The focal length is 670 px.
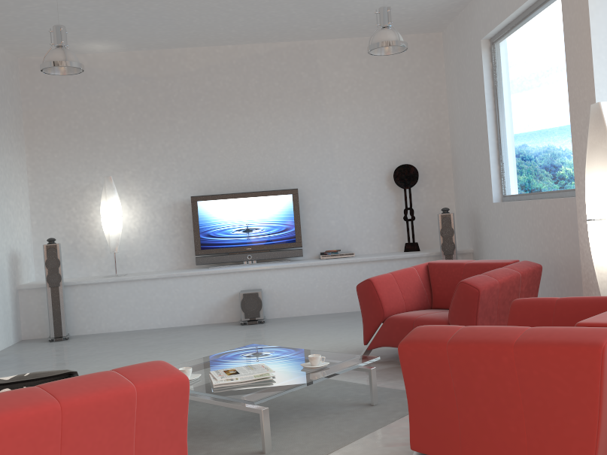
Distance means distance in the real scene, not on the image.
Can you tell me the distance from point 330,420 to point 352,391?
0.62 m

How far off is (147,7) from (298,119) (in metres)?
2.53

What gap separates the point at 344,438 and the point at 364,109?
19.1 ft

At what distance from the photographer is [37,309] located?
7976 mm

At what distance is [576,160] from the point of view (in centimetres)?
487

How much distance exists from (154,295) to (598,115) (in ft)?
18.2

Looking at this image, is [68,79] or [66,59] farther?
[68,79]

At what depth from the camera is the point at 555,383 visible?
2434 millimetres

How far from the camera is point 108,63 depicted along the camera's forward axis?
8568 mm

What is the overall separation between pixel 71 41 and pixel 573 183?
5865 millimetres

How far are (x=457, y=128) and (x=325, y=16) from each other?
7.21 ft

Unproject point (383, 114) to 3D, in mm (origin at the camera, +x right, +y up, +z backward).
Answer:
(1061, 1488, -8764)

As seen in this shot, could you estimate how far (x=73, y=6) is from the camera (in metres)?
6.72

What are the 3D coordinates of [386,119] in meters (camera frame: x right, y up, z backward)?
(1.09, 1.43, -8.77)

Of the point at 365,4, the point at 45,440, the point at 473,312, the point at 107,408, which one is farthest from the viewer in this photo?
the point at 365,4

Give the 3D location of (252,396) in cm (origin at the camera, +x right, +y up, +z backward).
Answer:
(-27, -89, -351)

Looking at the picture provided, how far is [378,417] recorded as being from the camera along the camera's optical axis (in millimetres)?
3915

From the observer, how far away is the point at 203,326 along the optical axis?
790 cm

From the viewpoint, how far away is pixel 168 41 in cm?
826

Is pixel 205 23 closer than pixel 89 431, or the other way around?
pixel 89 431

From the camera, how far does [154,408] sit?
2.51 meters

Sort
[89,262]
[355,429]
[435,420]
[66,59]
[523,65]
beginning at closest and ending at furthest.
[435,420], [355,429], [66,59], [523,65], [89,262]

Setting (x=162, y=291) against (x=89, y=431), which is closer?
(x=89, y=431)
